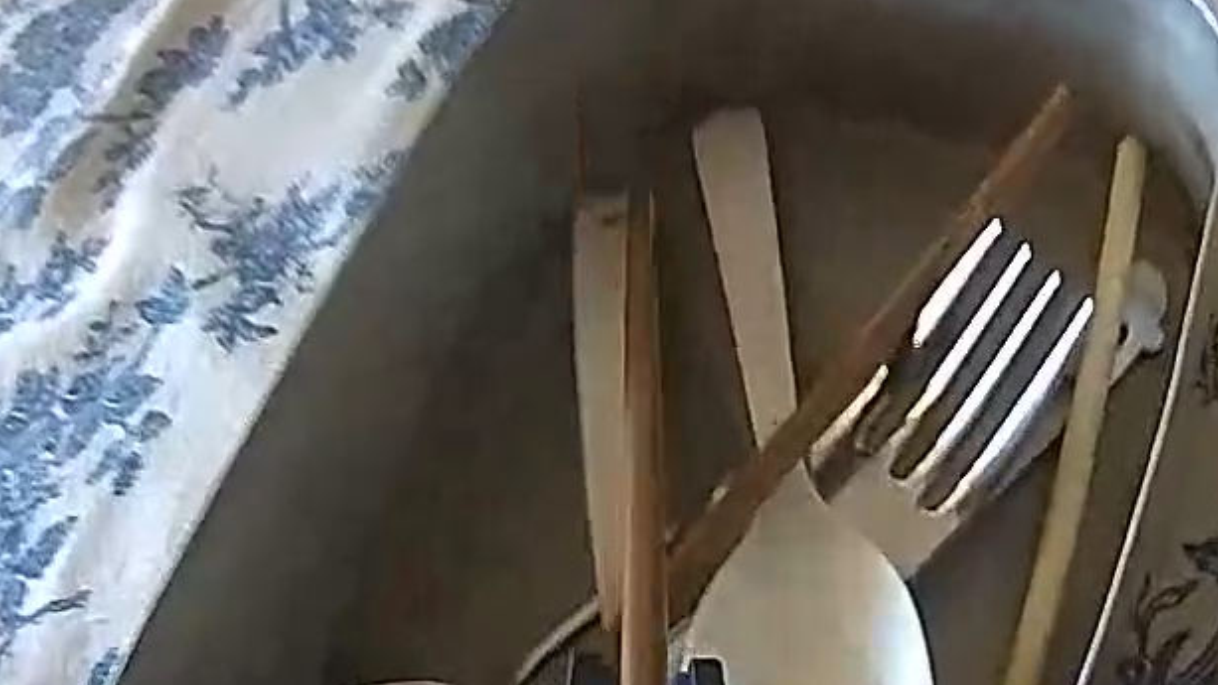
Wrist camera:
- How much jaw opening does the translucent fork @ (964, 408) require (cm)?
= 2.5
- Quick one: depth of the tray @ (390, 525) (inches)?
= 8.1
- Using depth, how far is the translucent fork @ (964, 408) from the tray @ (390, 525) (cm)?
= 9.7
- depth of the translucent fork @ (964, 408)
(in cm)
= 17.4
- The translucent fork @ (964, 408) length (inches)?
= 1.9
